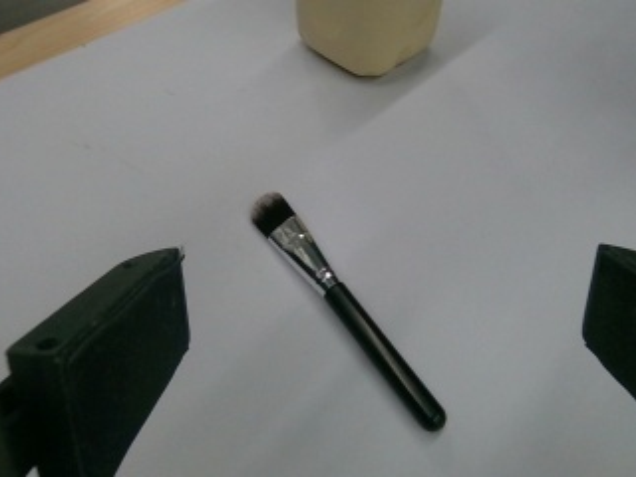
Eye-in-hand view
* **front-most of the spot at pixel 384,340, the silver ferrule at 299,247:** spot at pixel 384,340
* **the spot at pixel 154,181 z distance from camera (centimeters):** 25
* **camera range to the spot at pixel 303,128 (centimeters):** 27
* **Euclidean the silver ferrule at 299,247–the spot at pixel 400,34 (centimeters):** 16
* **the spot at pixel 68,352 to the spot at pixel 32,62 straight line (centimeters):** 37
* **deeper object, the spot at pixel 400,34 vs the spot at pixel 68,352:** spot at pixel 400,34
